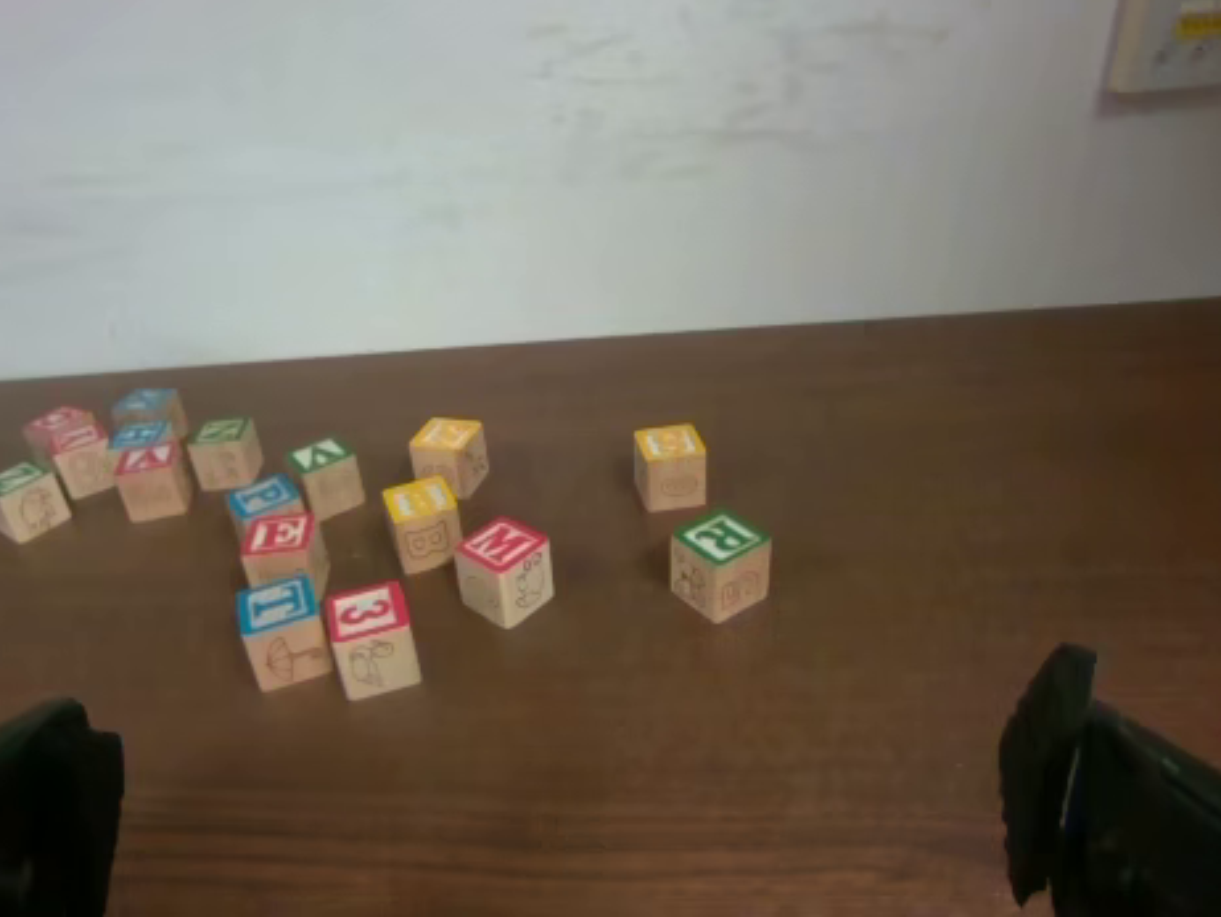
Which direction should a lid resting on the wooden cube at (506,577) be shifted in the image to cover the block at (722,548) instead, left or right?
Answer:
Right.
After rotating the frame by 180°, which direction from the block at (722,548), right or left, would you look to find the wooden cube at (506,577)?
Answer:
Right.
